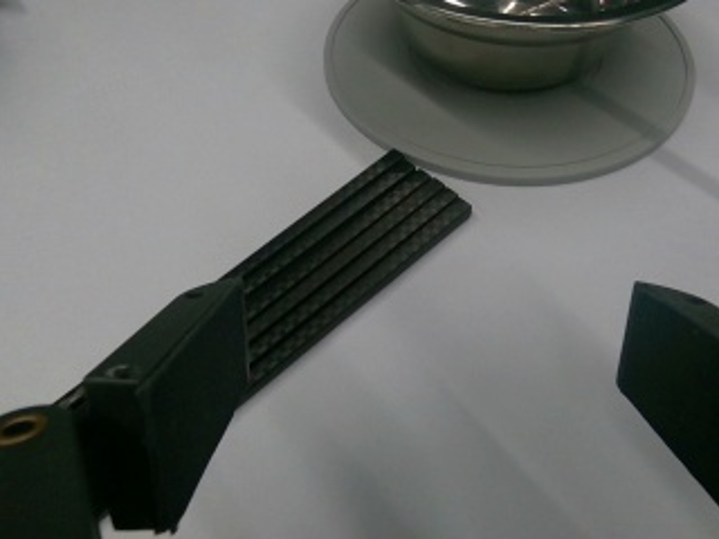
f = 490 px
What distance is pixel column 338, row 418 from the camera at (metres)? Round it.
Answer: Approximately 0.14m
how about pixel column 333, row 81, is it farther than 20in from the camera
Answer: No
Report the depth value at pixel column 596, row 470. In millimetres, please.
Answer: Approximately 124mm
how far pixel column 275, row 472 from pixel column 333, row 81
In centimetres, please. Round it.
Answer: Approximately 15cm
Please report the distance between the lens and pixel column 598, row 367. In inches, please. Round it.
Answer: Approximately 5in
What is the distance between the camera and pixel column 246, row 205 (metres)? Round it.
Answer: Approximately 0.18m
